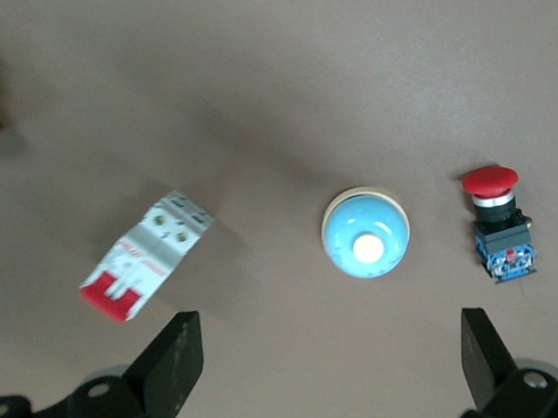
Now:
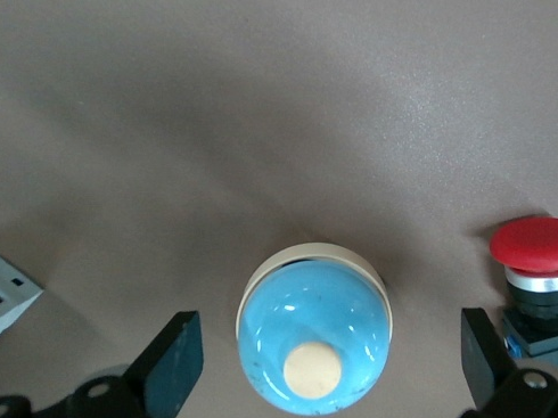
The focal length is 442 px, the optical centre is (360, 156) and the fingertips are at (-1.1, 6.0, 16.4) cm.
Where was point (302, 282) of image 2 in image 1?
[359, 207]
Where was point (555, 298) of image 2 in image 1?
[498, 209]
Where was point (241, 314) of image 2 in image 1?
[326, 225]
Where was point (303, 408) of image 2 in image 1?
[363, 270]
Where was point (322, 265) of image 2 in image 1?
[368, 198]
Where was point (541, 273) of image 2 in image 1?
[491, 196]
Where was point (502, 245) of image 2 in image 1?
[470, 183]
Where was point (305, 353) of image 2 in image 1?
[364, 239]
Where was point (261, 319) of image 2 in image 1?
[339, 226]
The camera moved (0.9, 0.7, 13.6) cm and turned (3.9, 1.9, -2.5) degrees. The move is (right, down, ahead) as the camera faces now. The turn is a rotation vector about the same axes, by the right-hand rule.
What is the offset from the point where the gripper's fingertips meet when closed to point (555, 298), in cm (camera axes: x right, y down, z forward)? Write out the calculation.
In image 1: (498, 209)
Lens distortion: small
Without the rotation = (498, 209) rotated by (-3.9, -1.9, 2.5) degrees = (480, 245)
Shift in x = 480 - 555 = -75 px
Pixels from centre = 480 - 360 = 120 px
Depth = (focal length * move right - pixels from centre * move ahead) / shift = (442 * 0.9 - 120 * 13.6) / (-75) = (397.8 - 1632) / (-75) = -1234.2 / (-75) = 16.5 cm
Right of the camera = (x - centre x) * depth / focal length = (555 - 360) * 16.5 / 442 = 7.3 cm
Down from the camera = (y - centre y) * depth / focal length = (298 - 156) * 16.5 / 442 = 5.3 cm
Offset = (right, down, depth) - fingertips = (7.3, 5.3, 16.5) - (-1.1, 6.0, 16.4) = (8.4, -0.7, 0.1) cm
Is that point where the fingertips would close? no
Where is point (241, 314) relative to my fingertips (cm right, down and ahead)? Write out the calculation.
In image 1: (326, 225)
Lens distortion: small
Without the rotation = (326, 225) rotated by (-3.9, -1.9, 2.5) degrees = (307, 255)
Shift in x = 307 - 241 = 66 px
Pixels from centre = 307 - 360 = -53 px
Depth = (focal length * move right - pixels from centre * move ahead) / shift = (442 * 0.9 - (-53) * 13.6) / 66 = (397.8 - (-720.8)) / 66 = 1118.6 / 66 = 16.9 cm
Right of the camera = (x - centre x) * depth / focal length = (241 - 360) * 16.9 / 442 = -4.5 cm
Down from the camera = (y - centre y) * depth / focal length = (314 - 156) * 16.9 / 442 = 6.0 cm
Offset = (right, down, depth) - fingertips = (-4.5, 6.0, 16.9) - (-1.1, 6.0, 16.4) = (-3.4, 0.0, 0.5) cm
Is that point where the fingertips would close? maybe
